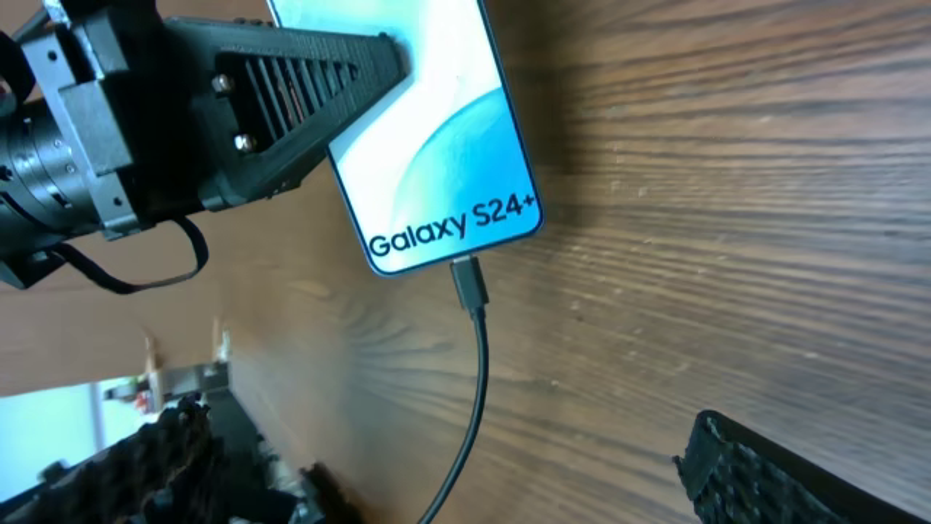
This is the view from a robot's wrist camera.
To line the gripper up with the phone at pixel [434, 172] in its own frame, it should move 0.4 inches to the left and 1.0 inches up.
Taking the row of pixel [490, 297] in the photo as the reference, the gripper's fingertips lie below it.
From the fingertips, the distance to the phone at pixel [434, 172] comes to 4.5 inches.
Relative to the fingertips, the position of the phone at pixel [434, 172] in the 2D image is higher.
